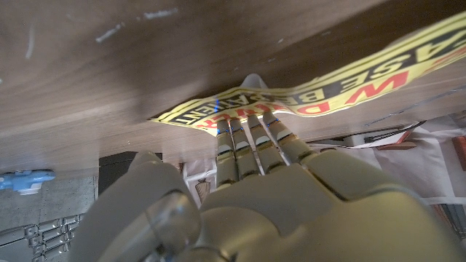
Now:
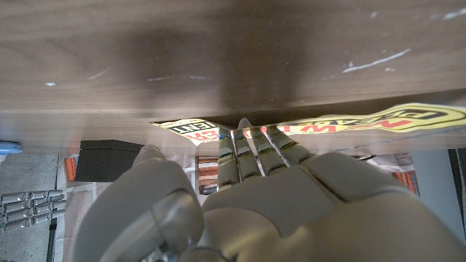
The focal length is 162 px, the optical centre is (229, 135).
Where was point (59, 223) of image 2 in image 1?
hidden
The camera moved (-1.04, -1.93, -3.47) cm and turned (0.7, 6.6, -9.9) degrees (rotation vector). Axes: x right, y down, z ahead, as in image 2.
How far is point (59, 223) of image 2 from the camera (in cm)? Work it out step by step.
In image 1: hidden, so can't triangulate
Depth ≈ 76.7 cm
